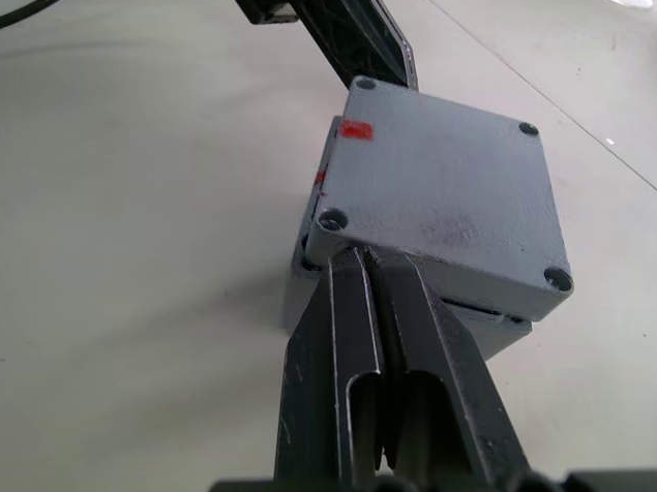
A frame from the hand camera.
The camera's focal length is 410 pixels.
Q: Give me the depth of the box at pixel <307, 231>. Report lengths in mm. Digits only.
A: 107
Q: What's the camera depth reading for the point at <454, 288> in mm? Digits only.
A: 105
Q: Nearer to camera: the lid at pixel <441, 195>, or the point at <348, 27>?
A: lid at pixel <441, 195>
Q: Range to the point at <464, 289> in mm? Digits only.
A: 105
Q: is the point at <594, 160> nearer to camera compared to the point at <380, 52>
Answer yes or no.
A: No.
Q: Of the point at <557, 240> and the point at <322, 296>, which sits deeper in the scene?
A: point at <557, 240>
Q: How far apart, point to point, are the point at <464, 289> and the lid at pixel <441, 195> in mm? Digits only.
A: 27
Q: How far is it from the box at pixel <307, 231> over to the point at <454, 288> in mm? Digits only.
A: 41
